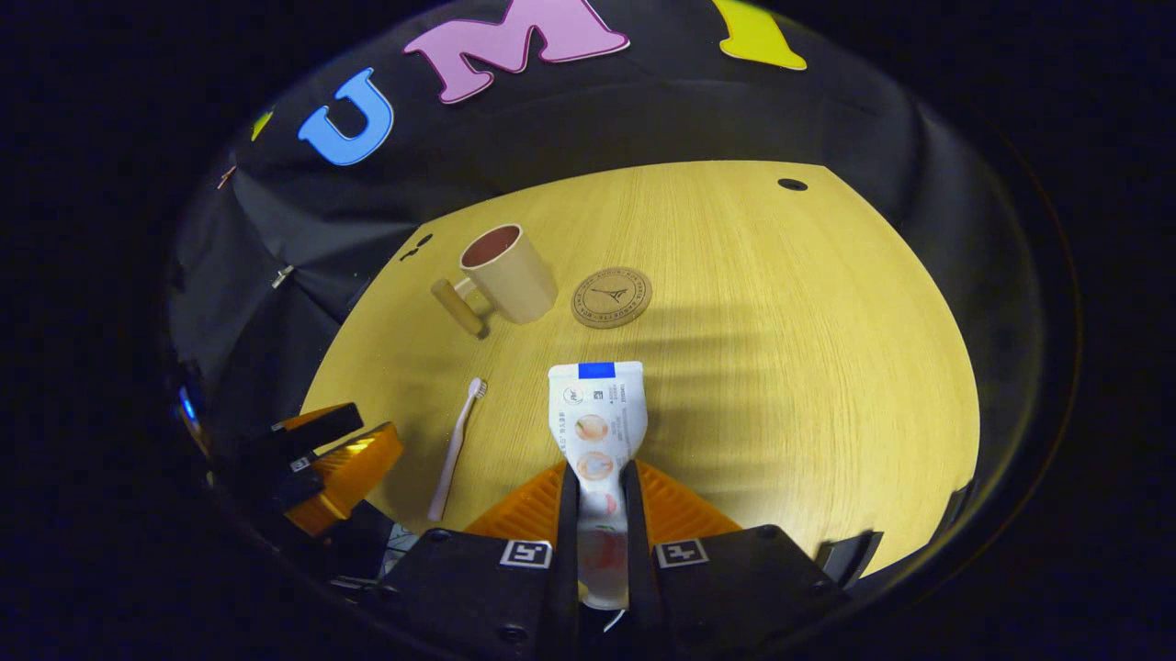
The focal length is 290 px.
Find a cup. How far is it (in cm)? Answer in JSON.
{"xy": [508, 274], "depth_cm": 29.5}
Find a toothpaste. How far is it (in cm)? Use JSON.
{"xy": [598, 419], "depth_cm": 13.4}
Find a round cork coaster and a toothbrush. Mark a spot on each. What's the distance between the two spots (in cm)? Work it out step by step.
Round cork coaster: at (610, 299), depth ≈ 32.3 cm
Toothbrush: at (475, 384), depth ≈ 30.5 cm
Difference across the image ≈ 18.3 cm
Depth difference = 32.3 - 30.5 = 1.8 cm
Total distance = √(difference across the image² + depth difference²) = √(18.3² + 1.8²) = 18.4 cm
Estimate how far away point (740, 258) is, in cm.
30.1
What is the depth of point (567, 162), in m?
0.558
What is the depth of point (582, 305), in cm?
33.3
